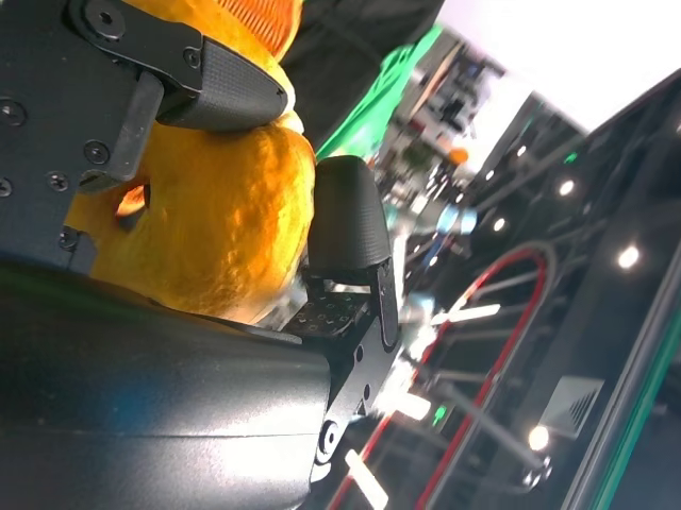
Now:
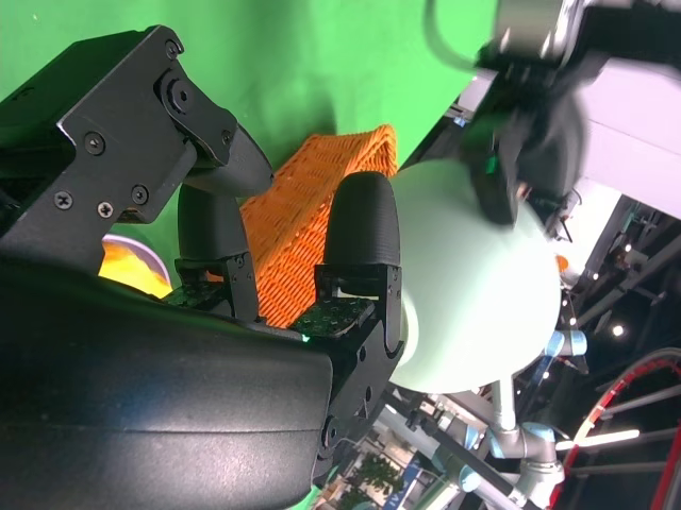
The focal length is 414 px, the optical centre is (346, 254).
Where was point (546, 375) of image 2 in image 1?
[434, 260]
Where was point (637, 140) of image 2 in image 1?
[554, 34]
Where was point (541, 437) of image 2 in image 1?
[422, 307]
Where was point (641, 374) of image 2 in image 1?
[509, 262]
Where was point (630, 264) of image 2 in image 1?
[520, 165]
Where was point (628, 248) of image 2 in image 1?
[521, 150]
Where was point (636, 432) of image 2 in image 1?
[497, 307]
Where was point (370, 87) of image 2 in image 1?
out of view
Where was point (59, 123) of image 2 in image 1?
moved
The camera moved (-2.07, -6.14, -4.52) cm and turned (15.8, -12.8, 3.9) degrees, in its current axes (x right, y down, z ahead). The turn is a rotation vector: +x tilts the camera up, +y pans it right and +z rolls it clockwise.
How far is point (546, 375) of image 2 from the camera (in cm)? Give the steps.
In image 1: (434, 260)
Lens distortion: small
Without the rotation = (434, 260) rotated by (-15.8, 12.8, -3.9) degrees = (549, 373)
Shift in x = 549 − 546 = 3 px, too small to triangulate
Depth ≈ 565.8 cm
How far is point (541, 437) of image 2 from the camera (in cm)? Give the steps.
In image 1: (422, 307)
Lens distortion: small
Without the rotation = (422, 307) rotated by (-15.8, 12.8, -3.9) degrees = (543, 430)
Shift in y = 430 − 437 = -7 px, too small to triangulate
Depth ≈ 159.6 cm
